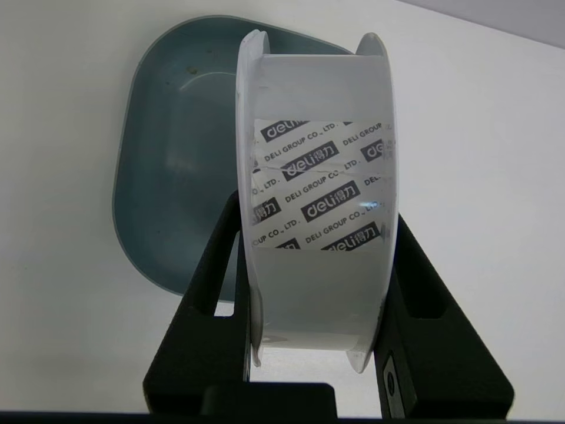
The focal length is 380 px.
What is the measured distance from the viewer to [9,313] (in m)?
0.18

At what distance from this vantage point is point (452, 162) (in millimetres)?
250

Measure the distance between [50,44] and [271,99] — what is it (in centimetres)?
15.9

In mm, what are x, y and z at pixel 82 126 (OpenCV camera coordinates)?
(-101, -43, 189)

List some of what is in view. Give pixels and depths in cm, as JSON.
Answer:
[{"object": "dish", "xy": [168, 177], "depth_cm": 19.7}, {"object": "white plastic tape roll", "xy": [318, 177], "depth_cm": 8.0}]

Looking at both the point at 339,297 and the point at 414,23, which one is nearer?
the point at 339,297

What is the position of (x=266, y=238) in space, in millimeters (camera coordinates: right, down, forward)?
(-3, 6, 80)

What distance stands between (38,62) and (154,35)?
0.06 meters

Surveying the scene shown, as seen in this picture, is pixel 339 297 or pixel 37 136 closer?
pixel 339 297

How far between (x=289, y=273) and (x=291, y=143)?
0.03 metres

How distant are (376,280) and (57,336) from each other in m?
0.18

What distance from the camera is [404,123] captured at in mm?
240

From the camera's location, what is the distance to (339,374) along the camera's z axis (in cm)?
23.1

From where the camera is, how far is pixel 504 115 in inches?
10.24

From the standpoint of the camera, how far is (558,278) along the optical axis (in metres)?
0.28

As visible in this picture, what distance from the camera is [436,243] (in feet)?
0.81

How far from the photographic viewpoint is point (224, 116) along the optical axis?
0.20 m
